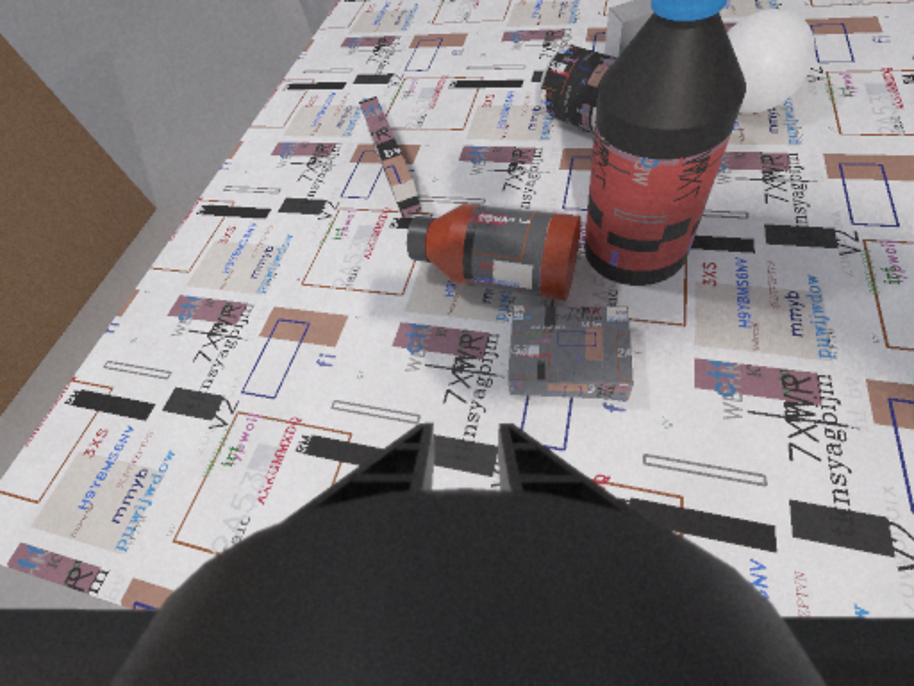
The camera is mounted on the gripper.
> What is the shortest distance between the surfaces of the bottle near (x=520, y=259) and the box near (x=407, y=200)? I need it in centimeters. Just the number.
4
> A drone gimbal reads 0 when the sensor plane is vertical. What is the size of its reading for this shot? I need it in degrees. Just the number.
57
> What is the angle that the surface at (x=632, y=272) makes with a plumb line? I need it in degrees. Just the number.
1
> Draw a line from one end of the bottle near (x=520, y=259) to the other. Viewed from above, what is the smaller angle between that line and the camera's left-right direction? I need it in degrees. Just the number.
18
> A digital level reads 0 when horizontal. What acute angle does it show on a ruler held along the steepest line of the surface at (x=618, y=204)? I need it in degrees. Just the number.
90
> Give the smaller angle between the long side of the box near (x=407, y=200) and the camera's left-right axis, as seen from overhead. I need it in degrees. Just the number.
72
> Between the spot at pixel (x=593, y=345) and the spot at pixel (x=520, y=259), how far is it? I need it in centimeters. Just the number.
7
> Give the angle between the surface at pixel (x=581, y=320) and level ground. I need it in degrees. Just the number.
0
